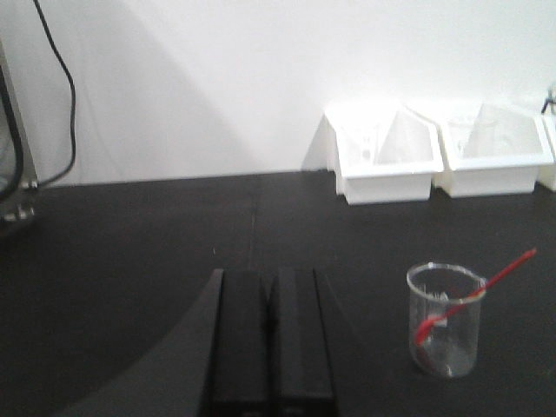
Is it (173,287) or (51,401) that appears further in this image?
(173,287)

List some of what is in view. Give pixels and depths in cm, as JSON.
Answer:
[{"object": "white bins", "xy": [387, 186], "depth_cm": 66.6}, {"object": "red spoon", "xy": [478, 293], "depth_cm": 32.6}]

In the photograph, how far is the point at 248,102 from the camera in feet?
2.738

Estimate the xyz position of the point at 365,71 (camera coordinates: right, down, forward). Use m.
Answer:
(0.185, -0.222, 0.817)

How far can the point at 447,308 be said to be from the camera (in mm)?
318

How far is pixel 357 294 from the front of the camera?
17.84 inches

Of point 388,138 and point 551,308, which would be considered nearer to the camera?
point 551,308

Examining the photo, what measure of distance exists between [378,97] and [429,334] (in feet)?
1.924

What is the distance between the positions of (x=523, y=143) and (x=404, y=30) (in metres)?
0.290

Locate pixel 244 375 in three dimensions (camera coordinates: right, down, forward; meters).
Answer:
(-0.004, 0.034, 0.079)

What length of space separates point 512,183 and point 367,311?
393 mm

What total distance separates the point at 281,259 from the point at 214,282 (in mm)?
429

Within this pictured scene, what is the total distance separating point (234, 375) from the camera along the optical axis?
7.9cm

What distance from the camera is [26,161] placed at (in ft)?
2.356

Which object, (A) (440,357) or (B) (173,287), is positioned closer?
(A) (440,357)

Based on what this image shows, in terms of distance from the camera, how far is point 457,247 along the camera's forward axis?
1.743 feet

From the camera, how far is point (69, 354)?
38.9 centimetres

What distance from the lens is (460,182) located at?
0.667 m
